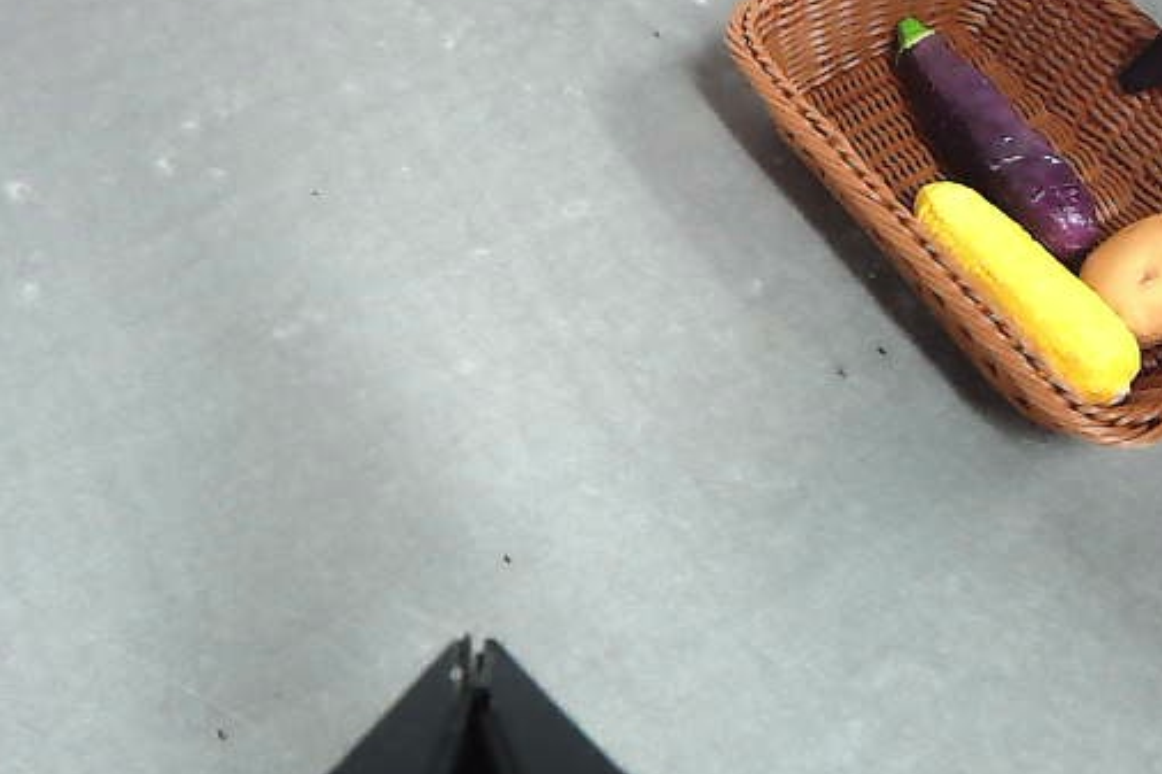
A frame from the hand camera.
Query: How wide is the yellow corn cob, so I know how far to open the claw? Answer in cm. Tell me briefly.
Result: Best guess: 3.6cm.
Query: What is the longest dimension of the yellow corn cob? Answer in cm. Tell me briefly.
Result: I'd guess 12.9cm.
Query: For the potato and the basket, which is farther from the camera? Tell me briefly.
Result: The basket is farther.
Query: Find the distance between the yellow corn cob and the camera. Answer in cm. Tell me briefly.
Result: Approximately 45.4cm.
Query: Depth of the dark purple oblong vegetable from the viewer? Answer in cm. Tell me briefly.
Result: Somewhere near 52.4cm.
